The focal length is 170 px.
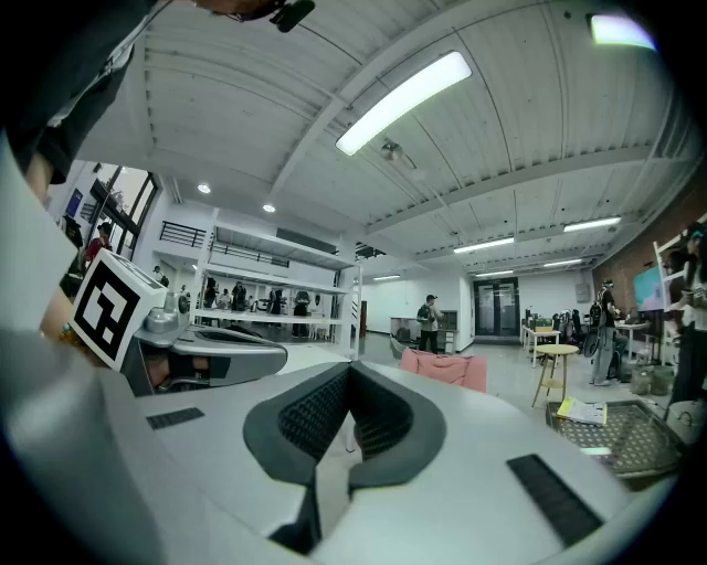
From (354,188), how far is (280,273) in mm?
6507

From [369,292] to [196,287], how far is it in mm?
6212

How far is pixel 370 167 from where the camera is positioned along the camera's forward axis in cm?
192.4

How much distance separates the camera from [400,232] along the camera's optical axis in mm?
3609

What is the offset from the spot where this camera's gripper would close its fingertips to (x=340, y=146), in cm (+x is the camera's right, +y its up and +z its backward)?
(-9.5, 125.7, -116.4)

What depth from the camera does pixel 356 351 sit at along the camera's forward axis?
7.775 feet

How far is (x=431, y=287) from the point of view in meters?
5.33

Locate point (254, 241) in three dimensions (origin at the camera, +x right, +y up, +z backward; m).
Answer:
(-1.154, 0.463, -1.802)

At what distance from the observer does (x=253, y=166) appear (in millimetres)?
1866

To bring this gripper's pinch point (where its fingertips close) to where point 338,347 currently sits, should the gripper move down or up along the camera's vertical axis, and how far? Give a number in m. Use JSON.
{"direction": "down", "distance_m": 1.017}

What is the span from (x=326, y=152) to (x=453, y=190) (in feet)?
6.13

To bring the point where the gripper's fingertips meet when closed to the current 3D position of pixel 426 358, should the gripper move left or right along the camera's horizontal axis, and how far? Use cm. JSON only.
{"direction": "right", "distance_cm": 60.1}

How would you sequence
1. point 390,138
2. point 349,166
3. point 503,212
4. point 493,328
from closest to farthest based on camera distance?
point 390,138 → point 349,166 → point 503,212 → point 493,328

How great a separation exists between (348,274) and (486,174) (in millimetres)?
2545

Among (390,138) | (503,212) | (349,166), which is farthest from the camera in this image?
(503,212)

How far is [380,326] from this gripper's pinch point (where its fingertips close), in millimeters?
6553

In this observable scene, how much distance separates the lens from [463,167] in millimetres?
1662

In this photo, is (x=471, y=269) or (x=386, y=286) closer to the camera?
(x=471, y=269)

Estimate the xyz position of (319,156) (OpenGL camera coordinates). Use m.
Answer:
(-0.400, 1.537, -1.782)

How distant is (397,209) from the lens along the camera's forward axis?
9.115 ft

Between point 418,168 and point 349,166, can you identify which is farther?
point 349,166

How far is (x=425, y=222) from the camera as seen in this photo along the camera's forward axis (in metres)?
3.09

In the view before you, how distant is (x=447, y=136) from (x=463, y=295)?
4830 millimetres

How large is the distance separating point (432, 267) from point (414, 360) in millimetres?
4844

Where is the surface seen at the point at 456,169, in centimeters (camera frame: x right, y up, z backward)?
(135.0, 143.3, -172.9)

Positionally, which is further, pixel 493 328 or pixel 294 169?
pixel 493 328

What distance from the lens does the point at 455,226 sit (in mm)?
3073
